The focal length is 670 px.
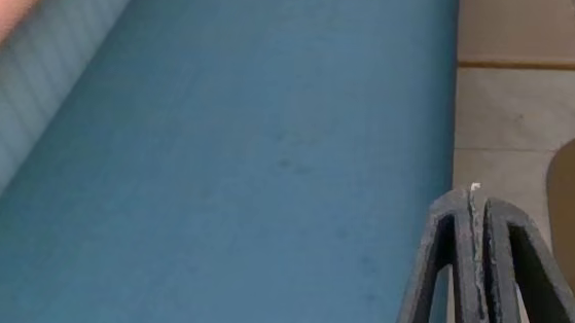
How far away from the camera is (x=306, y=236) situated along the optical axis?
0.706 meters

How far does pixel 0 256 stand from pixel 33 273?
0.161 feet

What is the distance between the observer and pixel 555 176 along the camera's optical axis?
1.413m

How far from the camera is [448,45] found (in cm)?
98.6

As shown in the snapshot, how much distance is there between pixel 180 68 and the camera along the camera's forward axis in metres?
0.981

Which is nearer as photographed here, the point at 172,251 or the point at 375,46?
the point at 172,251

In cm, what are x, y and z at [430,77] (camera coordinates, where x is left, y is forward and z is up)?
(-19.3, 89.9, 11.2)

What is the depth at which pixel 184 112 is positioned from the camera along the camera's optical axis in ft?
2.960

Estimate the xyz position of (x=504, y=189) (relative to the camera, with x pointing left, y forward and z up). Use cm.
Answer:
(-47.5, 142.1, -5.8)

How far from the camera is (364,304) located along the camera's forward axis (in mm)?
629

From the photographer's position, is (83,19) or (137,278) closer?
(137,278)

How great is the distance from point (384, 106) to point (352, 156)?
0.102 metres

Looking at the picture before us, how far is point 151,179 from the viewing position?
81.1cm

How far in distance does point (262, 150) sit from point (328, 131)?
0.270 feet

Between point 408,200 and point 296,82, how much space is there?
0.267m

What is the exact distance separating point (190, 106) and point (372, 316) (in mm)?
410

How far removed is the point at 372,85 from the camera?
2.924 feet

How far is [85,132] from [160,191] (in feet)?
0.541

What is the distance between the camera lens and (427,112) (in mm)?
841

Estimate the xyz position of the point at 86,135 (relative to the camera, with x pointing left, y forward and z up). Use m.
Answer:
(0.238, 0.896, 0.029)
